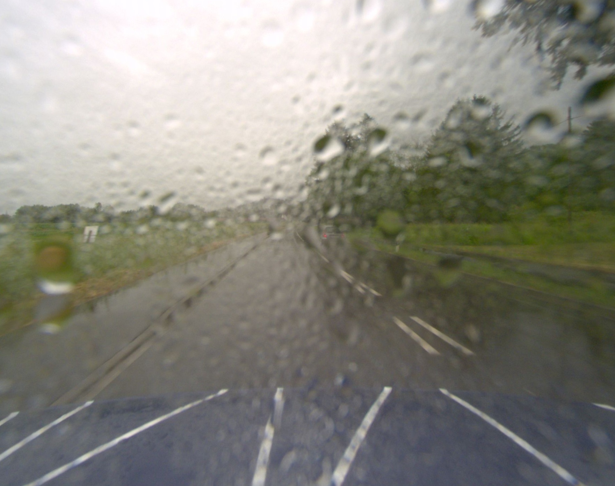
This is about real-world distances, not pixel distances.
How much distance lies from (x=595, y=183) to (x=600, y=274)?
63266 mm

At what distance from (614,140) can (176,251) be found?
75041 mm

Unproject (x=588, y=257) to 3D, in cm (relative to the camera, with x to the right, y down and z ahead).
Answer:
(1332, 63, 1651)

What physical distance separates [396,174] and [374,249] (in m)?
32.0

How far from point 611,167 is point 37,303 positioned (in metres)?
76.4

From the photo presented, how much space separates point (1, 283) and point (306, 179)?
4887cm

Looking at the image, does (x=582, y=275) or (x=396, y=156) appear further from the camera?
(x=396, y=156)

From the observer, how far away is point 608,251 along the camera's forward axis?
19266 millimetres

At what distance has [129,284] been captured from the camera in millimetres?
7993

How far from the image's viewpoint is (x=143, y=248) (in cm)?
1260

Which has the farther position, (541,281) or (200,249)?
(200,249)

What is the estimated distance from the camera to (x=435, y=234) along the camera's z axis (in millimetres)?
25312

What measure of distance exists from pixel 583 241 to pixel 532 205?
43.6m

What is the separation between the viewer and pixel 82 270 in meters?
7.38

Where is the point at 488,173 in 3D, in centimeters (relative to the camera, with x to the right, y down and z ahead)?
(2671, -1051, 4972)

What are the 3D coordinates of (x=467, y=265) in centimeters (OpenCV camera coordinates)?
(525, 73, 1117)

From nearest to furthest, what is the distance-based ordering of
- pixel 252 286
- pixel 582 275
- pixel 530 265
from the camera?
pixel 252 286 → pixel 582 275 → pixel 530 265

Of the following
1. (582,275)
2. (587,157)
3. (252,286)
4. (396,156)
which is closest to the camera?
(252,286)

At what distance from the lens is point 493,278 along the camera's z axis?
936 centimetres

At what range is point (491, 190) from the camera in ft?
160

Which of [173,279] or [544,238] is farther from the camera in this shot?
[544,238]

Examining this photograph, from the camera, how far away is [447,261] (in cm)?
1266

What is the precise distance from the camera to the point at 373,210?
49106 millimetres
